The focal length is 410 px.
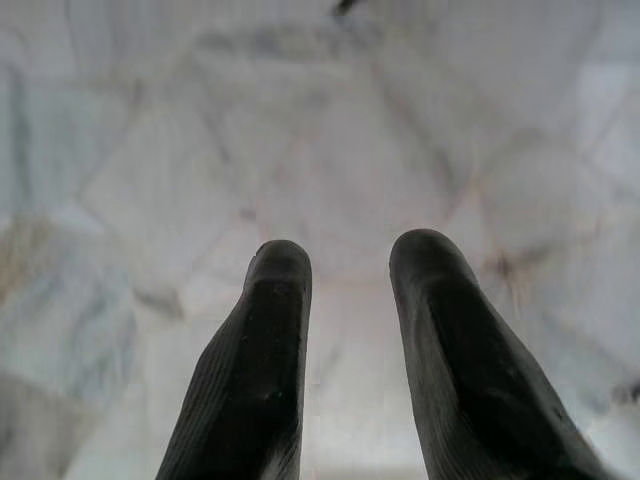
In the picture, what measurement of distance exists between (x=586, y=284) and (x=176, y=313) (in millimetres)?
715

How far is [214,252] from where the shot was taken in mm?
776

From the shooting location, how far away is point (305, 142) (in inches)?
30.92

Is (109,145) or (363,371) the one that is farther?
(109,145)

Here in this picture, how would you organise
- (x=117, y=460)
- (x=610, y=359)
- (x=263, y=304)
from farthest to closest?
(x=117, y=460), (x=610, y=359), (x=263, y=304)

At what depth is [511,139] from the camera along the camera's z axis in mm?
741

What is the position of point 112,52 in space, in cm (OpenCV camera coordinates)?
(-46.5, -41.3, 87.8)

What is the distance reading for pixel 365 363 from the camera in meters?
0.69

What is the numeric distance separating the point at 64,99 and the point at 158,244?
40.8 cm

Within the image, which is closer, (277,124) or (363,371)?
(363,371)

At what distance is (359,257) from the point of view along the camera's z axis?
2.341 feet

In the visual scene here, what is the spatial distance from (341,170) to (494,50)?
1.309ft

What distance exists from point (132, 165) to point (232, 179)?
0.733ft

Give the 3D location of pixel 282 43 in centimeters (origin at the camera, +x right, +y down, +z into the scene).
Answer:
(-8.8, -40.4, 82.4)

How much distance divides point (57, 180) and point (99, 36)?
332 mm

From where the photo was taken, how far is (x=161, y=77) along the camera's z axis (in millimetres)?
850

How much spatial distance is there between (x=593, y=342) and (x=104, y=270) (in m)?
0.89

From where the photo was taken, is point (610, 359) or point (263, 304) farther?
point (610, 359)

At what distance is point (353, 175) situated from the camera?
756 mm

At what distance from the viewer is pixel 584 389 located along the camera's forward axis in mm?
628

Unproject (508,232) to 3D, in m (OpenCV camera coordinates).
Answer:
(0.305, -0.015, 0.678)

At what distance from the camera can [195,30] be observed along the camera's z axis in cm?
85.3

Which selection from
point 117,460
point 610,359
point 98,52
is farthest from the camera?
point 98,52
